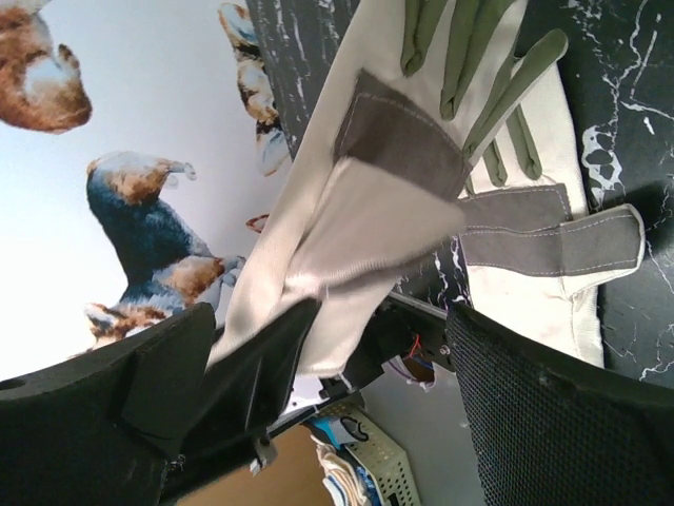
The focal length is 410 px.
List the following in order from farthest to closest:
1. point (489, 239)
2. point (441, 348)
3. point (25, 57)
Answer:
point (25, 57)
point (441, 348)
point (489, 239)

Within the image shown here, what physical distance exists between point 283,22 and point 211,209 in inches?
13.10

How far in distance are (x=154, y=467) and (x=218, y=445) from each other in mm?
109

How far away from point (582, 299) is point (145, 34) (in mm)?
710

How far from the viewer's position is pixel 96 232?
659 mm

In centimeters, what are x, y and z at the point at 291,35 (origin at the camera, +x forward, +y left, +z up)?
(56.8, 6.4, 30.8)

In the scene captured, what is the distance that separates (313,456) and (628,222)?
1030mm

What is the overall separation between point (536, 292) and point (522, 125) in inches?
5.48

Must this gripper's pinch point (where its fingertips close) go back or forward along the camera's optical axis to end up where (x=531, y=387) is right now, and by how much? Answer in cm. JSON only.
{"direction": "back", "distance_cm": 6.2}

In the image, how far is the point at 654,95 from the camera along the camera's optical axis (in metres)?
0.236

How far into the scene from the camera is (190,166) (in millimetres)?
713

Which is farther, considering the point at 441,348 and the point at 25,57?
the point at 25,57

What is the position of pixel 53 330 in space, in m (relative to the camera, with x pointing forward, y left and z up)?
(0.651, 0.453, -0.116)

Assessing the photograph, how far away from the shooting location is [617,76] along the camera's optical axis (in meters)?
0.248

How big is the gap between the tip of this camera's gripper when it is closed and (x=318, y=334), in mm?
75

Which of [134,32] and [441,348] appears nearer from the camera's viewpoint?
[441,348]

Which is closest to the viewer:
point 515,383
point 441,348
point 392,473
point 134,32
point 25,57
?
point 515,383

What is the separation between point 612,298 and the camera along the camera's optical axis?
30.6 centimetres

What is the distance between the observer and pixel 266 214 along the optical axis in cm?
79.6

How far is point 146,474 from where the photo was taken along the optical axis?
0.096 metres

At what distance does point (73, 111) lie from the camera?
2.029ft

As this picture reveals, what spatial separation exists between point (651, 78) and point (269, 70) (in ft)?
1.852

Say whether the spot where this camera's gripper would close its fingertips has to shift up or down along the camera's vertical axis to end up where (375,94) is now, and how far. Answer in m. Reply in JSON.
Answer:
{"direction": "up", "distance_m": 0.080}

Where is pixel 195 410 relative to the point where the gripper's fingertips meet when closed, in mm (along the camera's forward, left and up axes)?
(-20, 42, -29)

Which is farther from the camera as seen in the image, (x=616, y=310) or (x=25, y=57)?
(x=25, y=57)

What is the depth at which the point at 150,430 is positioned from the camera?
0.319ft

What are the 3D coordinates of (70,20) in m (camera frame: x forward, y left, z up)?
(0.599, 0.393, 0.347)
